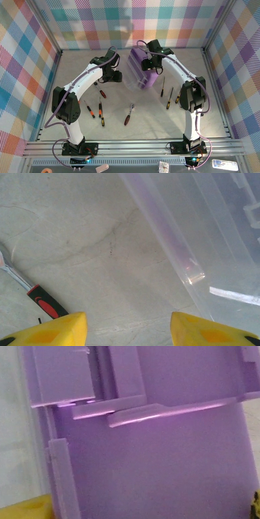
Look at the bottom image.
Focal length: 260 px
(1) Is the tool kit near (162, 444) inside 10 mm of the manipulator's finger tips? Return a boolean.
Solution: false
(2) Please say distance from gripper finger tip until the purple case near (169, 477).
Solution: 0.012 m
